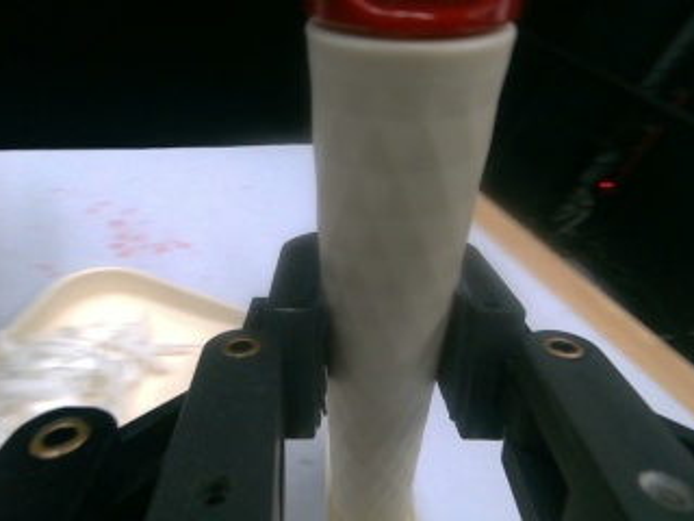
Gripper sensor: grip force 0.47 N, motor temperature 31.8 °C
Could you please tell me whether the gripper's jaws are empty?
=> No, the jaws are closed around an object.
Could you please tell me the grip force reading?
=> 0.47 N
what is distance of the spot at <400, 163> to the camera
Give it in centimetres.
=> ~6.2 cm
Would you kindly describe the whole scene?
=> A black gripper holds an upright, off-white tapered object with a shiny red top. Behind it is a white surface with some faint red marks, a light wood-coloured edge, and a cream tray holding thin whitish pieces. The background is mostly dark, with a small red light on the right.
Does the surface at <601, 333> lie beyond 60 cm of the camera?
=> no
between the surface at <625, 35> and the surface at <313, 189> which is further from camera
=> the surface at <625, 35>
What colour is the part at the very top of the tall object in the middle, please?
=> Red
